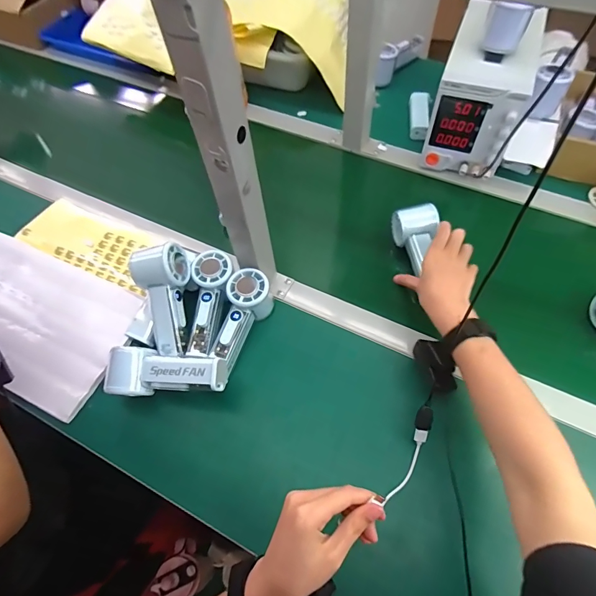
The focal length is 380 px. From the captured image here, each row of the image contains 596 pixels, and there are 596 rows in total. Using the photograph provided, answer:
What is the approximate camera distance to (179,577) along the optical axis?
80.1 cm

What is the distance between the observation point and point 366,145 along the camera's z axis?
72.8cm

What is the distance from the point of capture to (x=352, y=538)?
0.29m

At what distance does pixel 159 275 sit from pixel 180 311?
5.4cm

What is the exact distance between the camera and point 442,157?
2.159 feet

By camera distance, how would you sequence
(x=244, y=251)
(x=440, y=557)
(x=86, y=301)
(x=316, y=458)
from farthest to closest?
(x=86, y=301) → (x=244, y=251) → (x=316, y=458) → (x=440, y=557)

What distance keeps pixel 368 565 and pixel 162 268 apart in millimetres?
427

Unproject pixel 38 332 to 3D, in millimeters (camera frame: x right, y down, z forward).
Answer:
(-391, 55, 577)

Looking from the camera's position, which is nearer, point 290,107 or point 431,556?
point 431,556

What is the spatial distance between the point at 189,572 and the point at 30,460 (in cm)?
48.6

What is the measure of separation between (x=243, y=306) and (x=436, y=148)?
427mm

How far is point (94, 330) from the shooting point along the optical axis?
0.57 meters

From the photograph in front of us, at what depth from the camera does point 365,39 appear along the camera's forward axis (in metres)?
0.59

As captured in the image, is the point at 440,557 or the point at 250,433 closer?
the point at 440,557

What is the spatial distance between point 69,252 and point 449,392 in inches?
24.19

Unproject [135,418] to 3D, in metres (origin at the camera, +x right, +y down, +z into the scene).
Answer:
(-0.211, 0.159, 0.483)

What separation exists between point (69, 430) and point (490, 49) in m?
0.80

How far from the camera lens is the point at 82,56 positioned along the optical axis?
1066 mm

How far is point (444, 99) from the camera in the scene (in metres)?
0.59

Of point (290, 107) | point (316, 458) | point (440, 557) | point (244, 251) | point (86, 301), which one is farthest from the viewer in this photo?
point (290, 107)

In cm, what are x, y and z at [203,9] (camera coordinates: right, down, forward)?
(-6.5, -20.0, 28.8)

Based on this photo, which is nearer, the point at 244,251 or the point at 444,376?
the point at 444,376

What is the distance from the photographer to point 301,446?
46.9 cm
